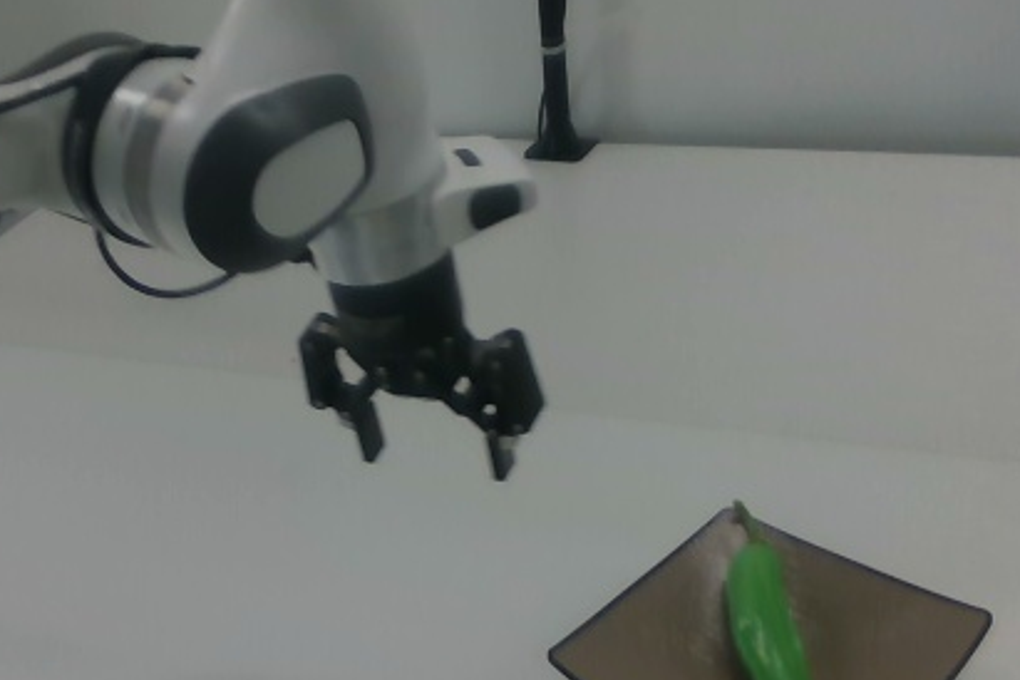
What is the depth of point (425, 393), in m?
0.904
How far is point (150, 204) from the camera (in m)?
0.720
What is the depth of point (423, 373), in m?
0.881
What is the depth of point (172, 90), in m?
0.715
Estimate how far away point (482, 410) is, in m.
0.894
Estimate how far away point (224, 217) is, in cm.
70.5
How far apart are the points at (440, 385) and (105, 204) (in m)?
0.235
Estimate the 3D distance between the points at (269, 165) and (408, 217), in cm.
11.8
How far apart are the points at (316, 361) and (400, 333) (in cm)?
9.3
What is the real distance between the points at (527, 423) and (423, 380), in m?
0.066
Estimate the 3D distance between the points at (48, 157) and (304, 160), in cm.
14.0
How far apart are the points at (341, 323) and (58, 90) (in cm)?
20.8
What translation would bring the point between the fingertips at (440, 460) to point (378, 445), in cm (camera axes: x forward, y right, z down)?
1.8, -3.9, -1.0
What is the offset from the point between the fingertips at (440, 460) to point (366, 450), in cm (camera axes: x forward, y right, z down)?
0.7, -4.7, -0.6
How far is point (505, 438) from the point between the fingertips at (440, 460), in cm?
6.4
